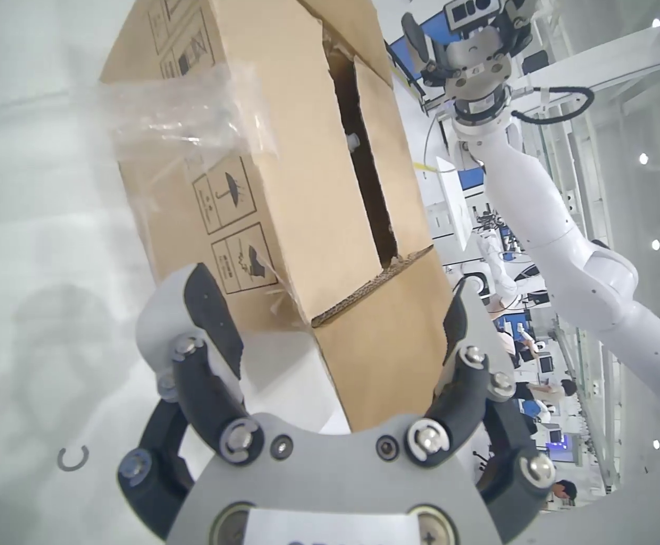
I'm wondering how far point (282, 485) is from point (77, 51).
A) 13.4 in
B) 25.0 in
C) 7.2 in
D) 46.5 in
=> A)
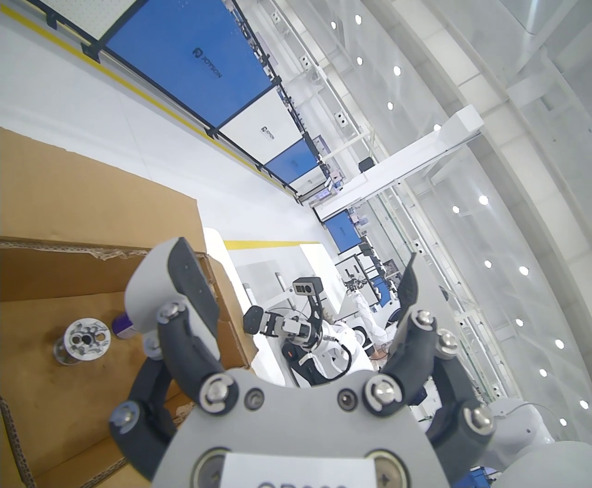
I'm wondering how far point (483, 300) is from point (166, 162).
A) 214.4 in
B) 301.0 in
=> B)
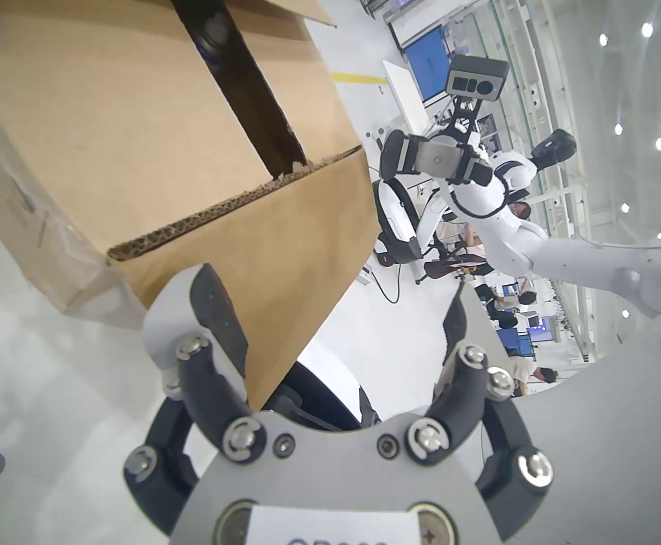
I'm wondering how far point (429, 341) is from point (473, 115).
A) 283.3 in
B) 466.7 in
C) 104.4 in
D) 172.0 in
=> C)
